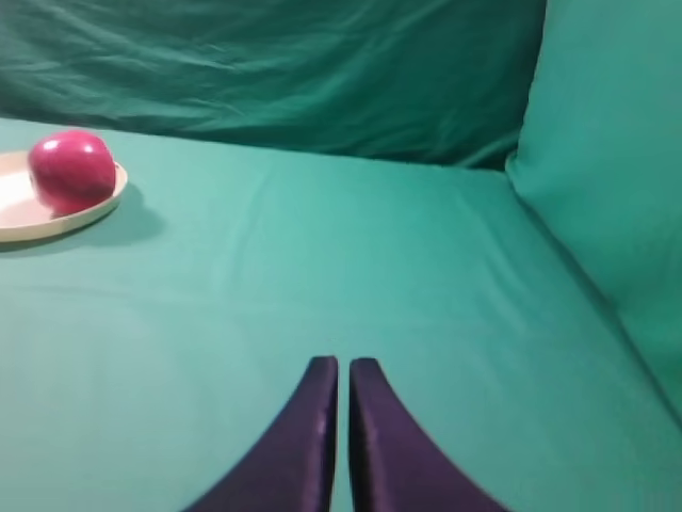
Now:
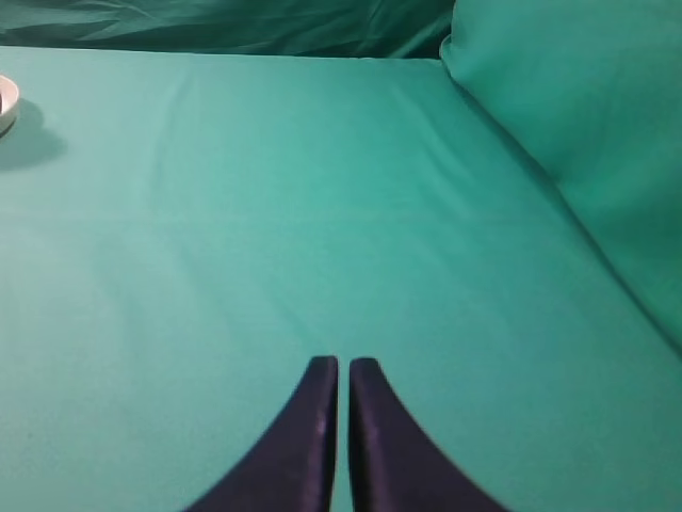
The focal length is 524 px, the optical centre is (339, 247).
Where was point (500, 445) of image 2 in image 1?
out of view
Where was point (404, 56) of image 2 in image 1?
[469, 166]
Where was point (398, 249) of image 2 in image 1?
[454, 360]
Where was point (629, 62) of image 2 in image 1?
out of view
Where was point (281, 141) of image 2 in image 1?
[351, 240]
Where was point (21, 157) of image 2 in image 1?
[123, 234]
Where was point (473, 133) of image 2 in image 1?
[534, 250]
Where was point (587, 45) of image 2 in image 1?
[651, 187]
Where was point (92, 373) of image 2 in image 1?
[165, 450]
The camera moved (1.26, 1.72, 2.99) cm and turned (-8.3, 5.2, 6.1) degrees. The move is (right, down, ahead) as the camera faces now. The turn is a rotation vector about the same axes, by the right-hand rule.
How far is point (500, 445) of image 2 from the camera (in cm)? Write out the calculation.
In image 1: out of view, so can't triangulate
Estimated depth ≈ 25.4 cm
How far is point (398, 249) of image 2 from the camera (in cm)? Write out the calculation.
In image 1: (454, 360)
Lens distortion: small
Without the rotation = (454, 360) rotated by (8.3, -5.2, -6.1) degrees = (410, 272)
Disparity in y = 272 − 249 = 23 px
Pixels from centre = 272 − 247 = 25 px
Depth = (focal length × move down − pixels from centre × move ahead) / disparity = (524 × 1.72 − 25 × 2.99) / 23 = (901.28 − 74.75) / 23 = 826.53 / 23 = 35.9 cm
